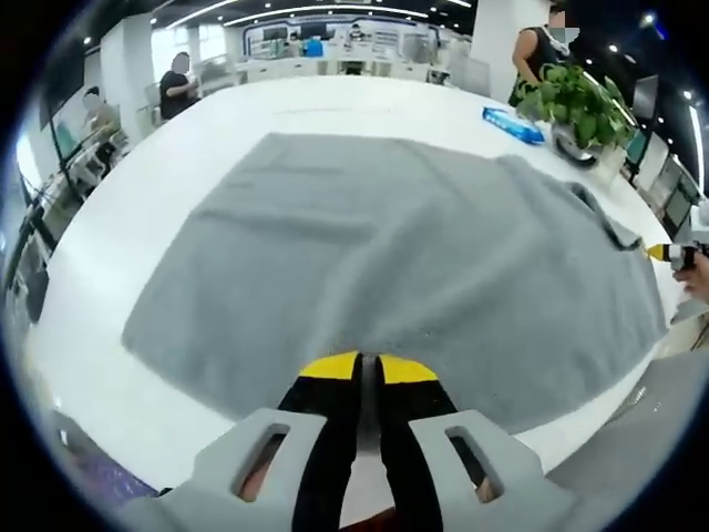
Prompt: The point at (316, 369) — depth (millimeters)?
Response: 88

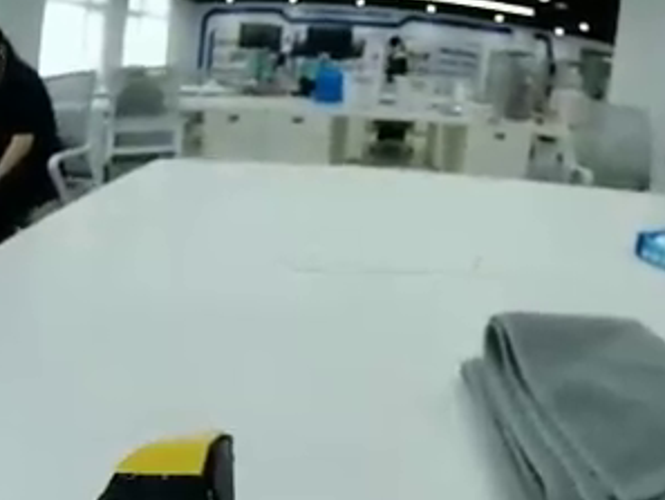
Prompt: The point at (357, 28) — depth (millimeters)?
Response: 5292

